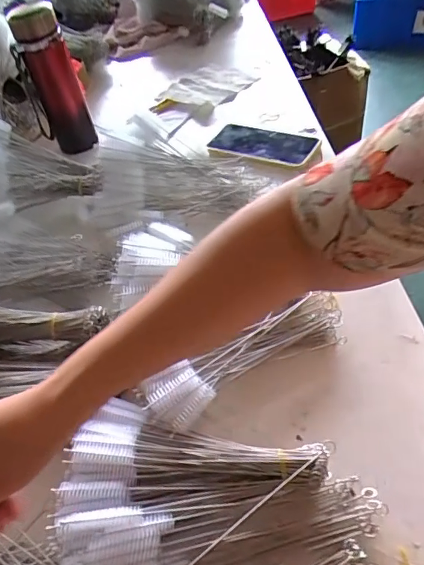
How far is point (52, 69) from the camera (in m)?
0.668
